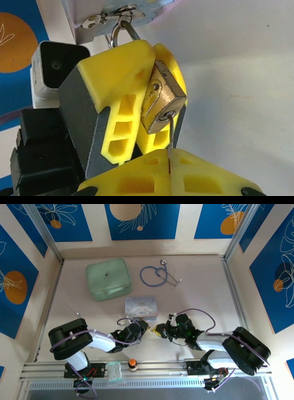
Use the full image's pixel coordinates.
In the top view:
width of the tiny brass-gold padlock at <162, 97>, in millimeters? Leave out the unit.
20
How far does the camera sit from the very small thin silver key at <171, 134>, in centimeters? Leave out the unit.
13.1
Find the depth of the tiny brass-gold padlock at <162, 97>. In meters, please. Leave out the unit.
0.110
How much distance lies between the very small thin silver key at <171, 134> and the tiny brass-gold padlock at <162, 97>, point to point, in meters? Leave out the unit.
0.031
